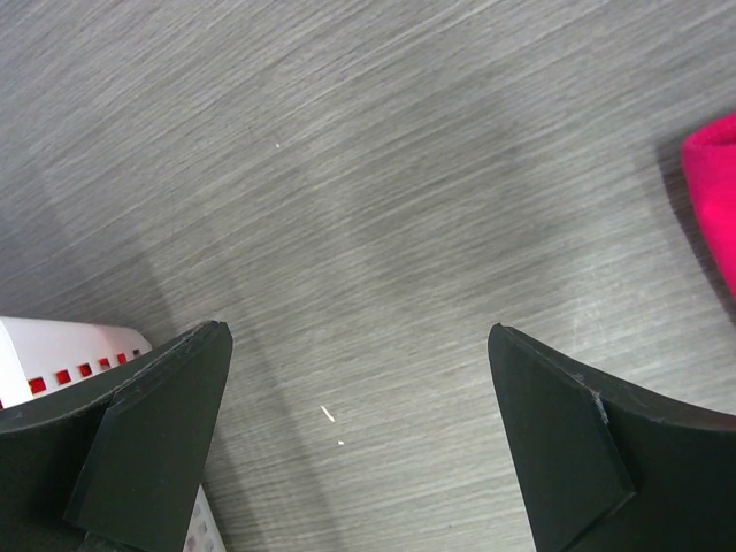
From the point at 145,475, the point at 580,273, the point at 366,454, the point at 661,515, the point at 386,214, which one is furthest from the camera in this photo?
the point at 366,454

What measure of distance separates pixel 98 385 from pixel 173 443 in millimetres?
24

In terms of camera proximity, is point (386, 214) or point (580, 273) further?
point (386, 214)

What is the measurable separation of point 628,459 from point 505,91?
0.172 m

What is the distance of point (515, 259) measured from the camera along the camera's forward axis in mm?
209

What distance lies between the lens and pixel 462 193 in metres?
0.212

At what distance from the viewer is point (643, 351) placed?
0.197 m

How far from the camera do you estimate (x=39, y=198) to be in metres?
0.291

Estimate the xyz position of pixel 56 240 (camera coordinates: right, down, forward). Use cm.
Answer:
(-20.3, -2.5, 29.1)

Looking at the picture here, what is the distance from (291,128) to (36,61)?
7.15 inches

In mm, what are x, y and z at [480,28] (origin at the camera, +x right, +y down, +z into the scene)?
(50, -112, 200)

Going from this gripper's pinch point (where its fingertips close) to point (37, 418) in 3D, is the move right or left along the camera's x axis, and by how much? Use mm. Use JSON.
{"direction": "left", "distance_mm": 50}

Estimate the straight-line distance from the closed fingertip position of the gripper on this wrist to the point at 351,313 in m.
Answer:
0.088

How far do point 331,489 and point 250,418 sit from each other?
62 mm

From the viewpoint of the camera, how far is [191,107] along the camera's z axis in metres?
0.249

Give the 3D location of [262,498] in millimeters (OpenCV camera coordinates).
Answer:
(-64, 132, 269)

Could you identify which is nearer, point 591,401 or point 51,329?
point 591,401

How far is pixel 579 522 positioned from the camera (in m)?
0.088

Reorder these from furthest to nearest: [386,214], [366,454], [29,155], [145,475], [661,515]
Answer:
[29,155]
[366,454]
[386,214]
[145,475]
[661,515]

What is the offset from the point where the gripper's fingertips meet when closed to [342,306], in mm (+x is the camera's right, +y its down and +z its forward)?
(-11, -4, 88)

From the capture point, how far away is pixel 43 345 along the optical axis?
0.638ft

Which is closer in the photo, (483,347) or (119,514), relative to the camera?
(119,514)

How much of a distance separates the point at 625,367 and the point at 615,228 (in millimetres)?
62

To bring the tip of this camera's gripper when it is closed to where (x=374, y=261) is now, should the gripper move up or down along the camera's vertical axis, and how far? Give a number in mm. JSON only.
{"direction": "up", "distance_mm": 27}

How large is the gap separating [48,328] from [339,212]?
0.147 metres

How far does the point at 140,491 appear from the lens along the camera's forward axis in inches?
3.55

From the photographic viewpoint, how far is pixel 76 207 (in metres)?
0.283
